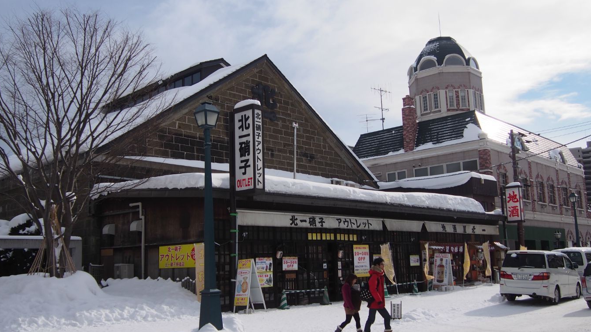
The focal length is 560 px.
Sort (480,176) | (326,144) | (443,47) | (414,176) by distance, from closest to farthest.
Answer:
(326,144)
(480,176)
(414,176)
(443,47)

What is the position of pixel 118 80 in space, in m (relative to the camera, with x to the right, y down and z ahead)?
(-5.17, -2.51, 16.33)

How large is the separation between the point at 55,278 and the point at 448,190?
2505 cm

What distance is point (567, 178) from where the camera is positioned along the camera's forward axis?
49.4 meters

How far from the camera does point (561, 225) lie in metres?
46.5

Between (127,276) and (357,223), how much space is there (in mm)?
8621

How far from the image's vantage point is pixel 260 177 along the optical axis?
16.1 m

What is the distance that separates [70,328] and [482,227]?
23245mm

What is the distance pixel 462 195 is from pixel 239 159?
20.6 m

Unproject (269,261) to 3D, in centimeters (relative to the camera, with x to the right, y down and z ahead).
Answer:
(-82, 302, 1774)

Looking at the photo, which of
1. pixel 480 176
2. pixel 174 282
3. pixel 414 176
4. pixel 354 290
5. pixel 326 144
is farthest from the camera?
pixel 414 176

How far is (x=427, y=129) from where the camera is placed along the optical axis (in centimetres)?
4386

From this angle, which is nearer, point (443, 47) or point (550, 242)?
point (550, 242)

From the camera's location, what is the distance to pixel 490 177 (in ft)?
115

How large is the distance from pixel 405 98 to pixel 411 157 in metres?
4.87

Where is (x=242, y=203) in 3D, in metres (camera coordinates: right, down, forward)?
(-1.64, 1.16, 17.28)

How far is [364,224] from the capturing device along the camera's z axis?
21.6 m

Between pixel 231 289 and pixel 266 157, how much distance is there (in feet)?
27.9

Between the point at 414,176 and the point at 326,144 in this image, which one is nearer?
the point at 326,144

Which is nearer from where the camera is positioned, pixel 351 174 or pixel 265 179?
pixel 265 179

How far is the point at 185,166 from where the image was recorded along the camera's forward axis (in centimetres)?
2094

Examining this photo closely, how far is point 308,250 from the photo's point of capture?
19.4 m

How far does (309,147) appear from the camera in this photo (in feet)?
86.1
